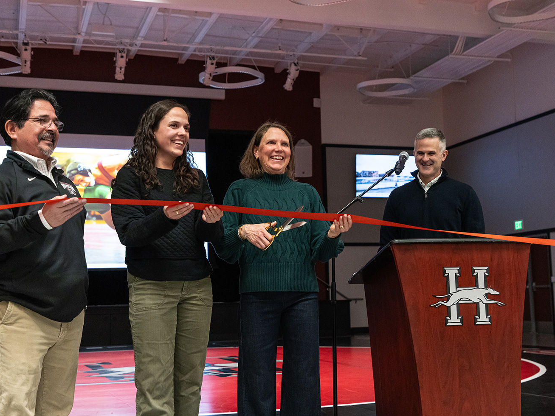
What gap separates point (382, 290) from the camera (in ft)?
7.89

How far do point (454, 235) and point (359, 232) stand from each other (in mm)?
8067

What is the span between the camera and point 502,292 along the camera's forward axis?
2.21 metres

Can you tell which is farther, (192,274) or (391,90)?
(391,90)

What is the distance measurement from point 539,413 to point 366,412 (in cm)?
96

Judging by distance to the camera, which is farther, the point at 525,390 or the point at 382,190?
the point at 382,190

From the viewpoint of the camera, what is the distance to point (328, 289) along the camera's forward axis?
1064cm

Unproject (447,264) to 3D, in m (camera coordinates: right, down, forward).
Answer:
(0.64, 0.21, 2.17)

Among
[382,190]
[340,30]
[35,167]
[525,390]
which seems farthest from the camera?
[382,190]

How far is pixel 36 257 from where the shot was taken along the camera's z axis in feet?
5.99

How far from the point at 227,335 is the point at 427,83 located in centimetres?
575

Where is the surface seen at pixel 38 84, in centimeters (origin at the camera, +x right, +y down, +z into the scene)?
(-378, -195, 920)

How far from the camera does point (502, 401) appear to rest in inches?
84.1

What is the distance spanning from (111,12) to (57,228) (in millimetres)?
7456

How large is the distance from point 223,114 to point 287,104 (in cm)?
132

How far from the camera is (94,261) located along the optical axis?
9.07m

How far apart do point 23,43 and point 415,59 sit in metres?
6.64

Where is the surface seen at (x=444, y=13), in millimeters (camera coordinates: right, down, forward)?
(2386, -2777, 8256)

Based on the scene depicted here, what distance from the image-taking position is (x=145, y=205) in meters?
2.08

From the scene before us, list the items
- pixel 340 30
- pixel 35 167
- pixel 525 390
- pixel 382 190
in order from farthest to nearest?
pixel 382 190
pixel 340 30
pixel 525 390
pixel 35 167

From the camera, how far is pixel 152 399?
195cm

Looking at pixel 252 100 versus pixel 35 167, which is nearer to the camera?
pixel 35 167

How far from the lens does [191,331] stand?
208 centimetres
